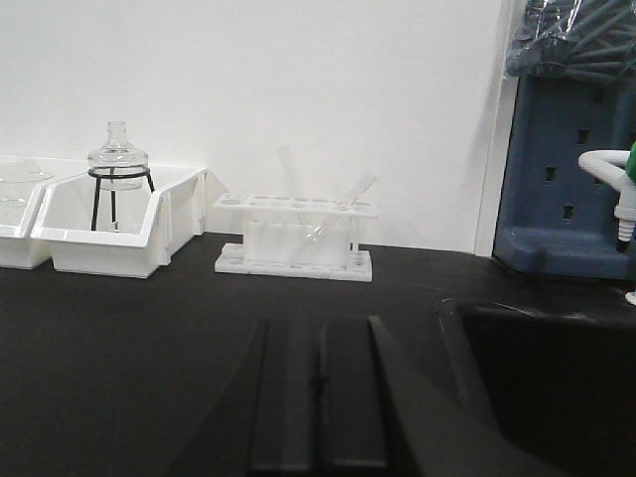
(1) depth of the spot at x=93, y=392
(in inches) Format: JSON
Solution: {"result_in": 16.7}
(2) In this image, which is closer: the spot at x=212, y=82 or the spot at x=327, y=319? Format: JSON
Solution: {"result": "spot at x=327, y=319"}
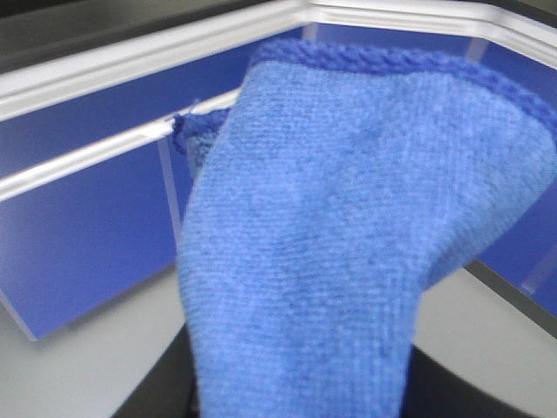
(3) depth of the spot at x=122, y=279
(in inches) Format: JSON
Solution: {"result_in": 42.5}
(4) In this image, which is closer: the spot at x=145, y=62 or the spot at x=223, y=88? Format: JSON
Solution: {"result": "spot at x=145, y=62"}
